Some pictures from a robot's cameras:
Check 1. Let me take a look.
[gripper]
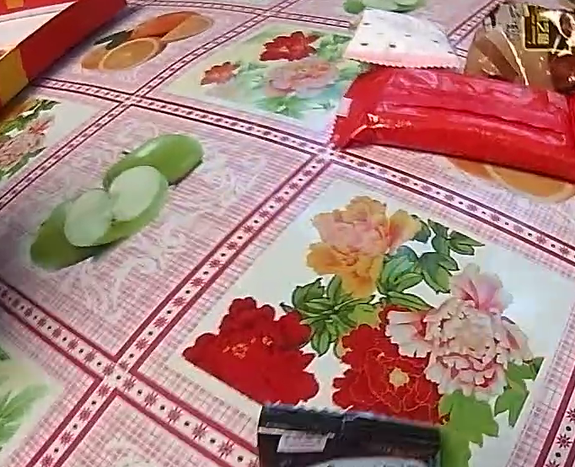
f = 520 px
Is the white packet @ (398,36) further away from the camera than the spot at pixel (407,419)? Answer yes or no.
yes
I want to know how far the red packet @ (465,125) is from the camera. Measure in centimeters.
The red packet @ (465,125) sits about 20.1 centimeters away.
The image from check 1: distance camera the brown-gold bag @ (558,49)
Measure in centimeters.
Roughly 22.1 centimeters from the viewpoint.
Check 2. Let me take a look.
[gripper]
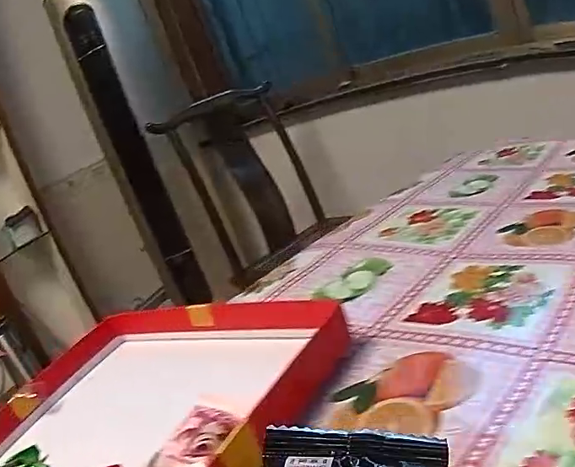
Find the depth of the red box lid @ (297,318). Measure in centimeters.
The camera is 35.1 centimeters from the red box lid @ (297,318).
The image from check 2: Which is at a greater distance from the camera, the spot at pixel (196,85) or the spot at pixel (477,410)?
It's the spot at pixel (196,85).
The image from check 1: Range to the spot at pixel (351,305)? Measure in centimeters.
16.0 centimeters.
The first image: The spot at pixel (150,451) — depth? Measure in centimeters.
Looks like 13.0 centimeters.
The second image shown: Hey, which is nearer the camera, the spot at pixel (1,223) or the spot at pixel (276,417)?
Going with the spot at pixel (276,417).
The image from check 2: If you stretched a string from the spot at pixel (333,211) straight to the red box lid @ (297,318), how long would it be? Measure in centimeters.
About 159.9 centimeters, straight-line.
